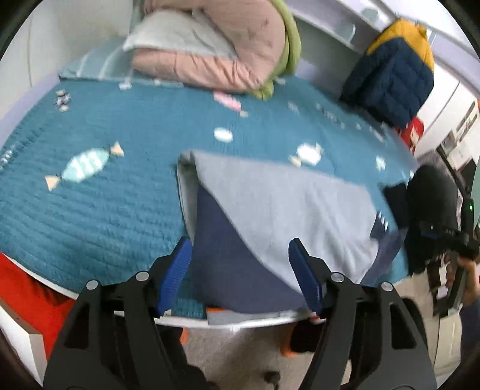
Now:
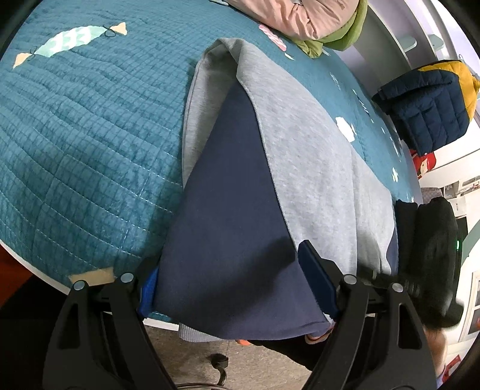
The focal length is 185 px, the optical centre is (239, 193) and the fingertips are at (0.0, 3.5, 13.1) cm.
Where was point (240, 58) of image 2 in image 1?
[196, 165]
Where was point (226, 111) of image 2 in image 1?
[200, 201]
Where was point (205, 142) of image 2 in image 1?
[195, 222]
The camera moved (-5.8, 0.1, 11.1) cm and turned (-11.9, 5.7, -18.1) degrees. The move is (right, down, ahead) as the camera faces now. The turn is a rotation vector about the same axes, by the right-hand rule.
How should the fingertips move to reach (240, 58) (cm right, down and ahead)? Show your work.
In image 1: (196, 165)
Lens distortion: too large to triangulate
Estimated depth ≈ 13.6 cm
Right of the camera ≈ 0.1 cm
Down from the camera ≈ -12.4 cm
Offset = (right, down, depth) − fingertips = (0.1, -12.4, 13.6) − (0.0, 3.5, 13.1) = (0.1, -15.9, 0.5) cm
Between the fingers? no
